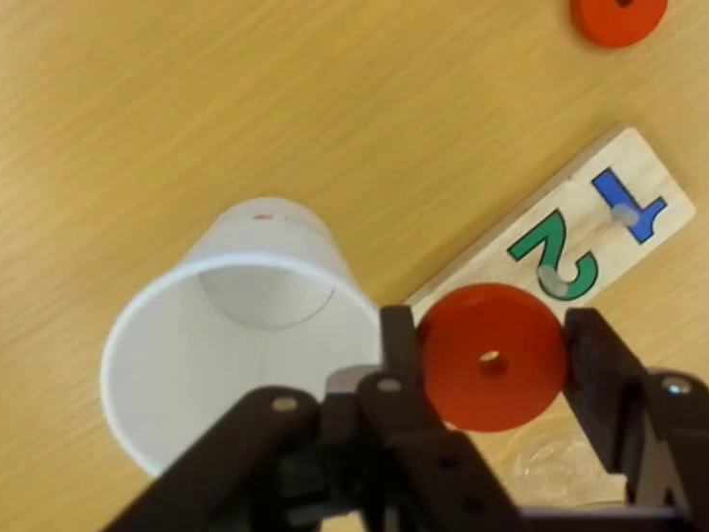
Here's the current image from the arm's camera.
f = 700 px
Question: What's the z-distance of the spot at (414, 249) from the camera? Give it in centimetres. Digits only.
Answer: 31.5

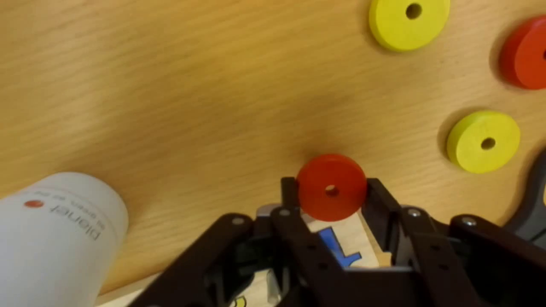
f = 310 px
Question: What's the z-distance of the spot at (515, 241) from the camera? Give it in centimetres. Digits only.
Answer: 10.7

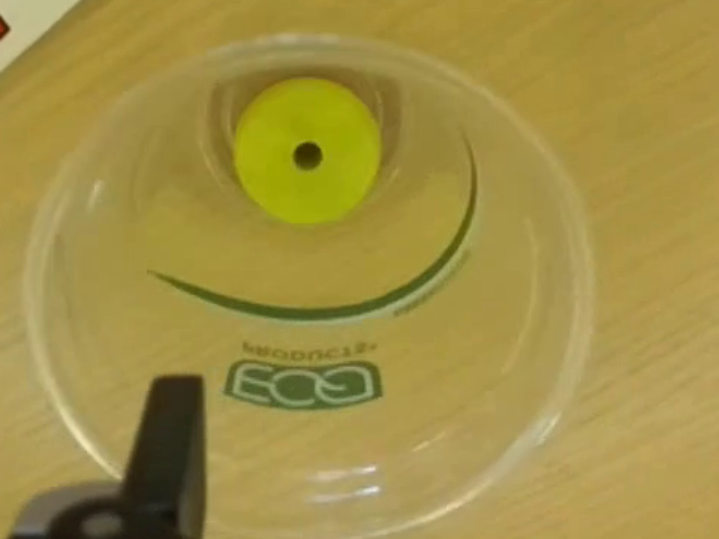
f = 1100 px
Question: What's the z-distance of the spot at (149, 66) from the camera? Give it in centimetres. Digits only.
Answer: 26.9

